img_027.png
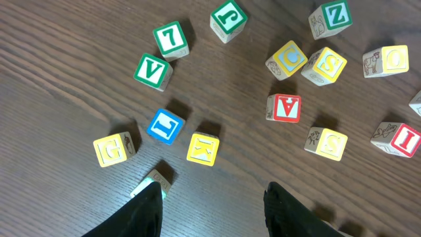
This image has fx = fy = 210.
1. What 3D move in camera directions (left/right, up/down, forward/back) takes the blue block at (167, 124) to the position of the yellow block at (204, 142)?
right 3.9 cm / down 2.0 cm / forward 0.1 cm
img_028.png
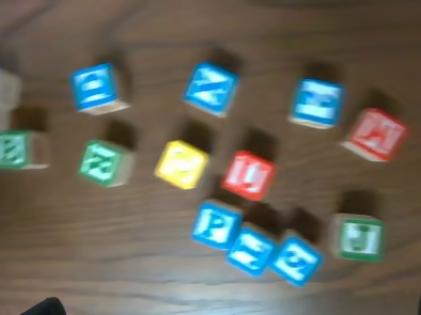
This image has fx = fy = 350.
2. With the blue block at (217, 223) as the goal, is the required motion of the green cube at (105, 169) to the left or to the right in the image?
right
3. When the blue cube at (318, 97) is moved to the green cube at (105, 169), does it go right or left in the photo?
left
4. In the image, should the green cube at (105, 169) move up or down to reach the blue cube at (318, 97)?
up
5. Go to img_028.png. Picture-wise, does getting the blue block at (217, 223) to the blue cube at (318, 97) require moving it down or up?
up
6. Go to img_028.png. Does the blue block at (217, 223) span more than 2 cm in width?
yes
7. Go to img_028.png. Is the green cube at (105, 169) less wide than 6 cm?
yes
